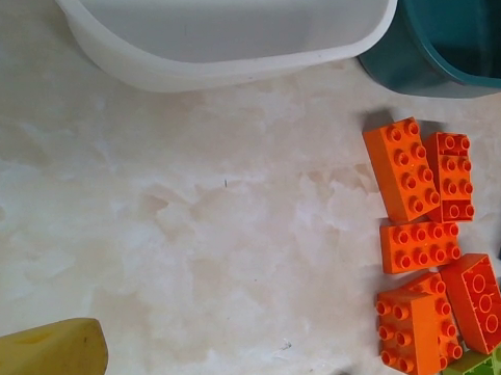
Measured directly from the gripper's fingertips, is the orange brick seen at (397,153) more than 8 cm away?
yes
Compared to the orange brick seen at (397,153), is the white bowl seen at (173,16) down or up on screen?
up
Which horizontal direction in the frame leads the white bowl seen at (173,16) to the orange brick seen at (397,153)?
right
